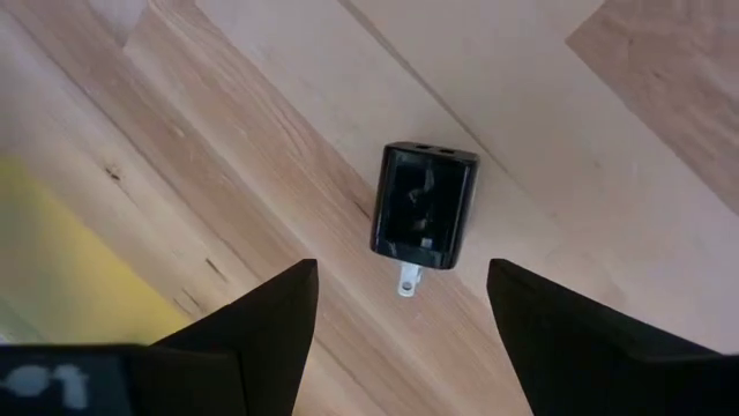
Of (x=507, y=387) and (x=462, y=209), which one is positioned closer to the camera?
(x=462, y=209)

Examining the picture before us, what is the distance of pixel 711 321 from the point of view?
0.134 metres

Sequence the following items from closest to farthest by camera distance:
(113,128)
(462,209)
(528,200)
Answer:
(462,209), (528,200), (113,128)

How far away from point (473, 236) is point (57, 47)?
0.752 ft

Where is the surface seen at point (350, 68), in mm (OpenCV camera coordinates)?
(-9, -58, 152)

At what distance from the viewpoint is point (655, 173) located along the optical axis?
12.9 centimetres

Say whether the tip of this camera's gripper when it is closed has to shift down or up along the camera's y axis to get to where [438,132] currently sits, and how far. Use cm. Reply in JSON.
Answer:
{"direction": "up", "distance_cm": 5.0}

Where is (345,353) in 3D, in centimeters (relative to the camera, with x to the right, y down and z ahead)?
(-1.3, 6.9, 18.4)

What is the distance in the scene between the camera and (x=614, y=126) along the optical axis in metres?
0.129

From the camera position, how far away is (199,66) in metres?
0.171

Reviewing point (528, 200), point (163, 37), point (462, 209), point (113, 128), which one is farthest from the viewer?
point (113, 128)

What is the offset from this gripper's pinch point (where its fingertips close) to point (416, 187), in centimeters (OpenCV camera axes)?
(0.4, -2.7, 1.3)

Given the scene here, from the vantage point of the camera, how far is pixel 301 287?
8.7 cm

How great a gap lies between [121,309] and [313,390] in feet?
0.415

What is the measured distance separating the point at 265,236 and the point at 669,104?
16.9 cm

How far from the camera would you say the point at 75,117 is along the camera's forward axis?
199 mm

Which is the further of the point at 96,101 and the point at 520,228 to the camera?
the point at 96,101

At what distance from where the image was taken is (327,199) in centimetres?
16.8

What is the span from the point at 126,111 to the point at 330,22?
0.387ft

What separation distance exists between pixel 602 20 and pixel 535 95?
0.030 metres

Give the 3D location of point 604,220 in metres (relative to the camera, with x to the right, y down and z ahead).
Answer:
(0.086, 0.003, 0.137)

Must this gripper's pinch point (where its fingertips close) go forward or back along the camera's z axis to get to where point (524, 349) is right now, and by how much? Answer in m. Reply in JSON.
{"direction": "back", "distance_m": 0.024}

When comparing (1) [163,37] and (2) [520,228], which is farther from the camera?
(1) [163,37]

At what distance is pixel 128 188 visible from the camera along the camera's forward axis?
20.0 centimetres

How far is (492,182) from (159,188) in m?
0.165

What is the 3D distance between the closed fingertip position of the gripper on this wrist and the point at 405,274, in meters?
0.036

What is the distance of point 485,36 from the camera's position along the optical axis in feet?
0.442
